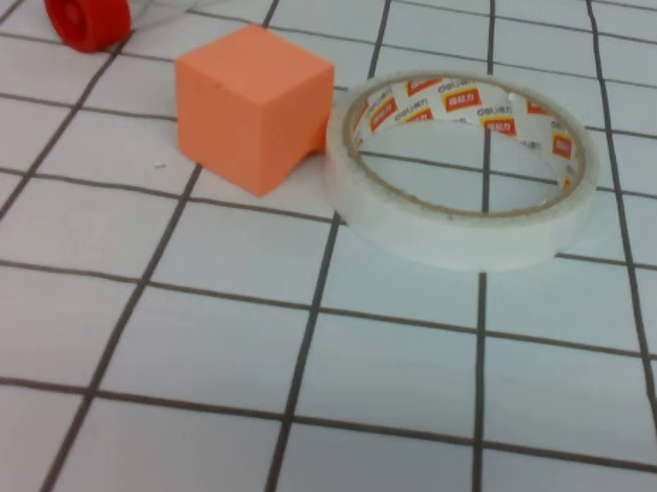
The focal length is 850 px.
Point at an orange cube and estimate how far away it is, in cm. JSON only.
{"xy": [253, 105], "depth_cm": 25.4}
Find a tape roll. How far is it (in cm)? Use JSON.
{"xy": [462, 168], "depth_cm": 30.2}
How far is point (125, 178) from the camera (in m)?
0.272
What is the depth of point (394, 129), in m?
0.313
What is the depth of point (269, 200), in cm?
27.4
